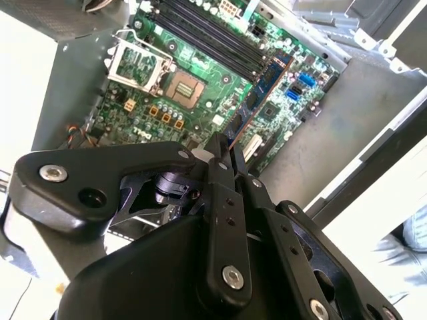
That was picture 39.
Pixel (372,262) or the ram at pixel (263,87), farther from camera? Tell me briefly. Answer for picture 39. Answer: I think pixel (372,262).
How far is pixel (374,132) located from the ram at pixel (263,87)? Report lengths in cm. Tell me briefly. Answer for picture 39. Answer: Somewhere around 15.4 cm.
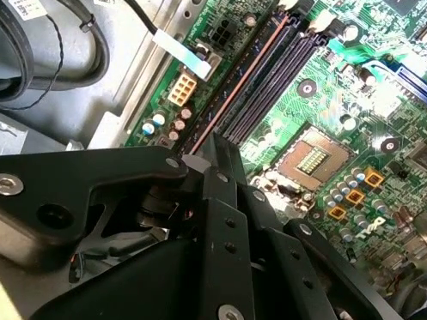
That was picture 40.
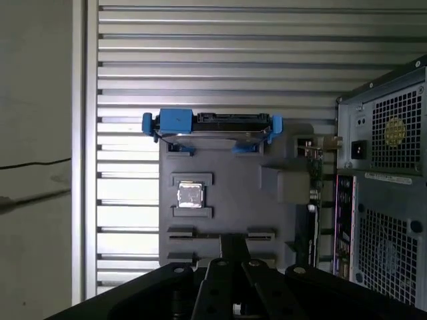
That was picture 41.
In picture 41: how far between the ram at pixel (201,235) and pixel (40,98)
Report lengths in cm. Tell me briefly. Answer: Looks like 119.5 cm.
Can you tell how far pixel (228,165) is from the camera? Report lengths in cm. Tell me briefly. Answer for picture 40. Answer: It's 14.0 cm away.
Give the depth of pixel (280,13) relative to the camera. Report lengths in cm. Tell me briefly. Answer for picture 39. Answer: About 30.3 cm.
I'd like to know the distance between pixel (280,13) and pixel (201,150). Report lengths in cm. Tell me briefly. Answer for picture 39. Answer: Just about 25.1 cm.
